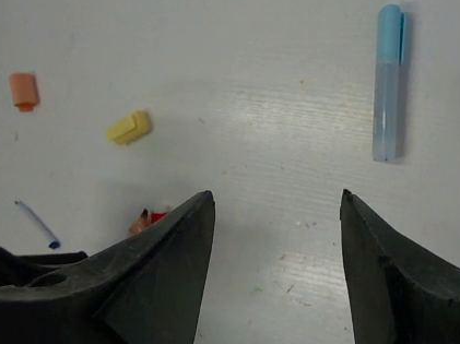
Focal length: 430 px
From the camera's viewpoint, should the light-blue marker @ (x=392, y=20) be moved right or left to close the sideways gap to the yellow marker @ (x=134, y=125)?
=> left
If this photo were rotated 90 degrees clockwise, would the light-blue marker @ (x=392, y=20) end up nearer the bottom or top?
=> bottom
